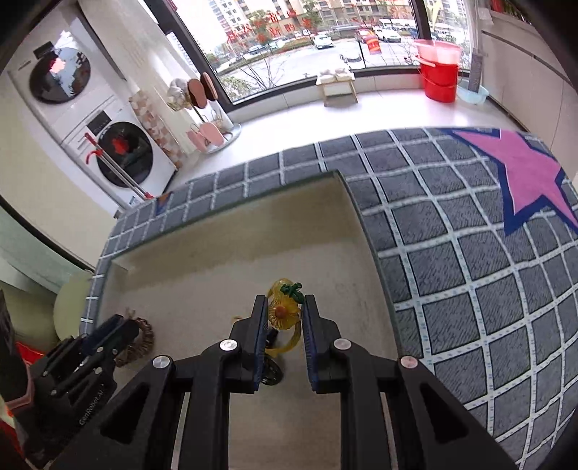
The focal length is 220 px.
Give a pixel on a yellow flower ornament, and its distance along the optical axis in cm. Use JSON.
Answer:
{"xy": [284, 313], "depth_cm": 11.5}

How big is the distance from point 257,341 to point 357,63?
1884 millimetres

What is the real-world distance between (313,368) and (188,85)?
1.600 metres

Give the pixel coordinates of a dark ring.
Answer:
[271, 372]

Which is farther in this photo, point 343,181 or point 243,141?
point 243,141

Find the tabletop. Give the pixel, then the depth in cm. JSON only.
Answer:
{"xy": [217, 253], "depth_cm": 19.4}

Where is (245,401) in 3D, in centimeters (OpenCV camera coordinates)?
(-2.5, 10.3, 12.1)

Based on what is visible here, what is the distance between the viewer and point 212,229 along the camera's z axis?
0.614 ft

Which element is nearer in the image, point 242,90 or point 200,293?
point 200,293

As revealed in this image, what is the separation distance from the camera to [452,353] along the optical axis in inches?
3.69

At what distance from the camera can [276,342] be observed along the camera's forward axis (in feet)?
0.440

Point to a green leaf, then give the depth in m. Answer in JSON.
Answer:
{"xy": [292, 289], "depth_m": 0.123}

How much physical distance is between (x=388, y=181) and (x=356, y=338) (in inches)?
5.23

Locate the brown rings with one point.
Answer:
[143, 340]

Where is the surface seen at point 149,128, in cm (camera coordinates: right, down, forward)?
(-100.5, -89.1, 127.6)

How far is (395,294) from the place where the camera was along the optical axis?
0.420 ft

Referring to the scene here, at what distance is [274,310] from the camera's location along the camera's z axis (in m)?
0.119

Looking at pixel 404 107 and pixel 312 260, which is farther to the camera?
pixel 404 107

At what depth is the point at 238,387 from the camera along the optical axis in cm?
6.3

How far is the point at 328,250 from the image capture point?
0.524ft

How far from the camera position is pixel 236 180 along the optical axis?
0.809 feet

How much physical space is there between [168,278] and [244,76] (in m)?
1.834
